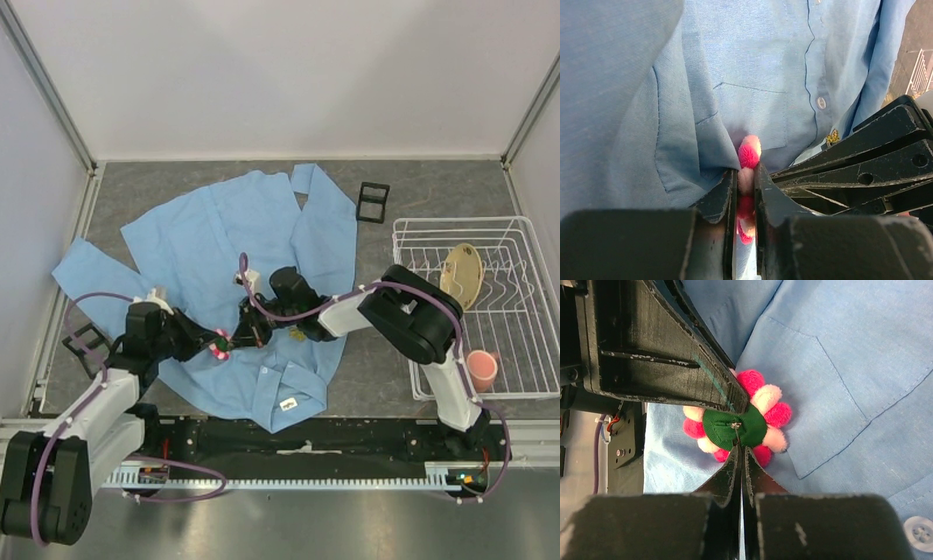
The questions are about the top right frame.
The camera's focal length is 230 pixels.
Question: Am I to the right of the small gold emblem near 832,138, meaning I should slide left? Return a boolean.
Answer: False

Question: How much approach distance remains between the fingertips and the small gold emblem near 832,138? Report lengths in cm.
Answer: 9.4

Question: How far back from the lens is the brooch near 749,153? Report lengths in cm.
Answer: 14.3

